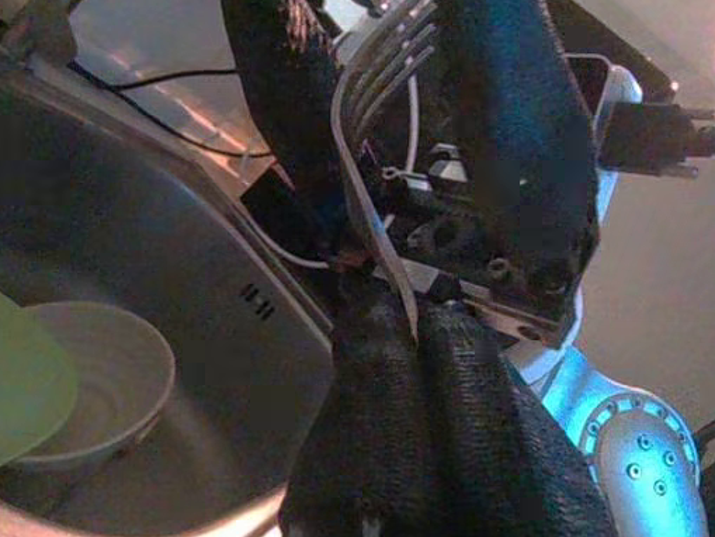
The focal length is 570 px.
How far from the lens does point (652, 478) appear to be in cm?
22.0

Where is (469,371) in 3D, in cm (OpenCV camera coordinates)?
(1.4, 1.3, 6.9)

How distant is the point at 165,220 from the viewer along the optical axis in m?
0.57

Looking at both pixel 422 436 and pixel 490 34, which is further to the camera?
pixel 490 34

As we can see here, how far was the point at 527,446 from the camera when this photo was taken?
0.06 metres

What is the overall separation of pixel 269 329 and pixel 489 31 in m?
0.48

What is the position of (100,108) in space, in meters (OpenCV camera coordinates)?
(-0.248, -0.154, 0.540)

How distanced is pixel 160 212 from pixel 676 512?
19.58 inches

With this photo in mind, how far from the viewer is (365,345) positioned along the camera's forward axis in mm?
74

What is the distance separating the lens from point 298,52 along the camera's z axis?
12.3 centimetres

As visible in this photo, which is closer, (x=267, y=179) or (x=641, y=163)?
(x=641, y=163)

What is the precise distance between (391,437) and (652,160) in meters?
0.13

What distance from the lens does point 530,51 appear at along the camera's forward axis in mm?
89

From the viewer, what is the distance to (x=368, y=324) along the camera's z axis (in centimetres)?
7.9

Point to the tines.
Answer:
(377, 90)

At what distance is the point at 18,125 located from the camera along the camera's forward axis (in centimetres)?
45.9

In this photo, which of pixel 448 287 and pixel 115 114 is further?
pixel 115 114

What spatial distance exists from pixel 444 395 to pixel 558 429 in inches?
0.55
